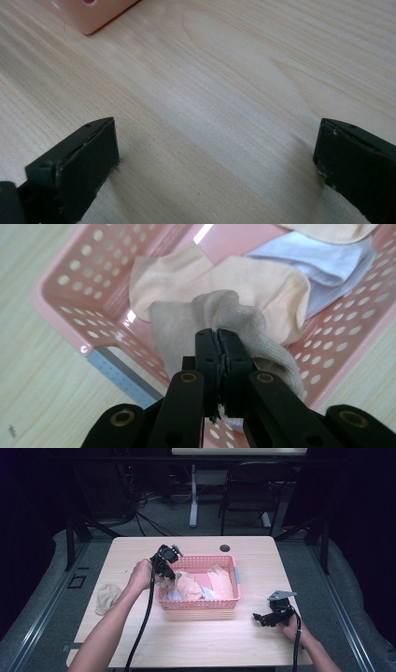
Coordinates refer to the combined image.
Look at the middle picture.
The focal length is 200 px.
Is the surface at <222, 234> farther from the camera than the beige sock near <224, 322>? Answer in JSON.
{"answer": true}
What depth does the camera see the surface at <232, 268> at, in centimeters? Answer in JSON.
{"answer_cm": 20.0}
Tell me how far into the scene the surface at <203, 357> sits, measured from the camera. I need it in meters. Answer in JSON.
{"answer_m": 0.086}
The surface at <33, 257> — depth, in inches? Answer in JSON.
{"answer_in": 9.3}
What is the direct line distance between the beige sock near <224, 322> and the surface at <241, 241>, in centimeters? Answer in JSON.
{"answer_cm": 13.9}
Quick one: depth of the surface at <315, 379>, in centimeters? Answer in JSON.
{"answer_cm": 14.7}
